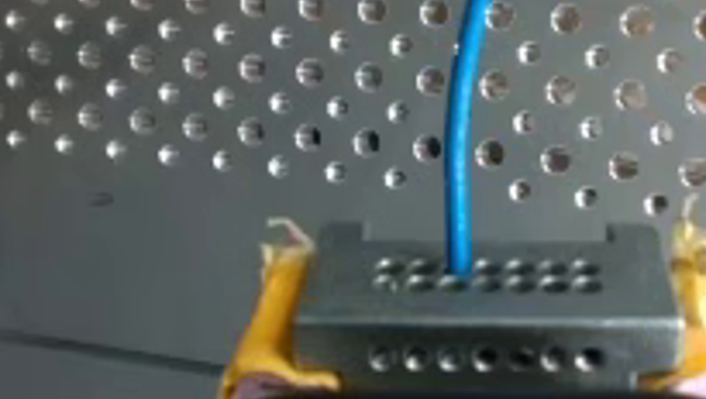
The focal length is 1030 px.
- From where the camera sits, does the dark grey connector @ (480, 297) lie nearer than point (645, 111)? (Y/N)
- Y
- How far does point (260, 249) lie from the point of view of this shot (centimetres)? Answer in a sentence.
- The distance between the lens and point (260, 249) is 34.0 centimetres.
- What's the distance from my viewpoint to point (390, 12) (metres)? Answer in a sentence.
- Measured from the camera, point (390, 12) is 0.310 metres away.
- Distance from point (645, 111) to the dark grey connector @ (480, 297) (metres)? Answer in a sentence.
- In the real scene, the dark grey connector @ (480, 297) and point (645, 111) are separated by 0.181 metres, point to point.
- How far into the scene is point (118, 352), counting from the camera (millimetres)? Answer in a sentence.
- The distance from the camera to point (118, 352) is 368 millimetres.
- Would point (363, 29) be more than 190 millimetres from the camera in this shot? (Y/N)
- Y
